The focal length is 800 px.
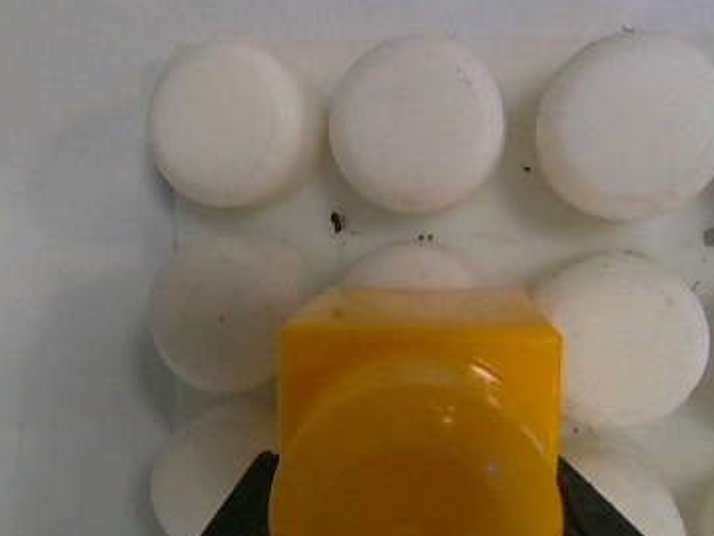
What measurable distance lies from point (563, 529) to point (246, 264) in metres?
0.066

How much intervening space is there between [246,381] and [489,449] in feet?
0.215

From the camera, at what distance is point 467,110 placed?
0.386 ft

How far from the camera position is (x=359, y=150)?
121mm

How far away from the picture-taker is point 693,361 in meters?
0.115

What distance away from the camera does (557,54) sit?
5.18 inches

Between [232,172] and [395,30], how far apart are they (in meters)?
0.044

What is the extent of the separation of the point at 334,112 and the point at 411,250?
2.5cm

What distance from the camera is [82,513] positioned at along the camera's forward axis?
0.551ft

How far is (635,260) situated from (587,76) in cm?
2.7

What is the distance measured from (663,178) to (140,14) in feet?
0.330

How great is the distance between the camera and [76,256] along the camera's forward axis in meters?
0.163

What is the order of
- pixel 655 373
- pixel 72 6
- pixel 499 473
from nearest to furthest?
pixel 499 473 → pixel 655 373 → pixel 72 6

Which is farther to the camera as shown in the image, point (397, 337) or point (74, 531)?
point (74, 531)

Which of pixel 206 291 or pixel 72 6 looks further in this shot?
pixel 72 6

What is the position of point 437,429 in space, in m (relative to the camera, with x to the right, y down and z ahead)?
(0.007, 0.014, 0.070)

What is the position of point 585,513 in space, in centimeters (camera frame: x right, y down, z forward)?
(2.4, 2.6, 8.3)

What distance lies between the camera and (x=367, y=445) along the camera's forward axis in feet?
0.231

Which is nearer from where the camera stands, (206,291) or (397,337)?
(397,337)

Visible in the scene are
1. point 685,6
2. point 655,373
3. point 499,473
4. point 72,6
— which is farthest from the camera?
point 72,6

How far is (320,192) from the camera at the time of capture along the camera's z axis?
0.446 feet

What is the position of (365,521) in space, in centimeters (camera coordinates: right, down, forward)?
(0.1, 2.3, 7.0)

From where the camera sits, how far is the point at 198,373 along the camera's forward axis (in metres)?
0.128
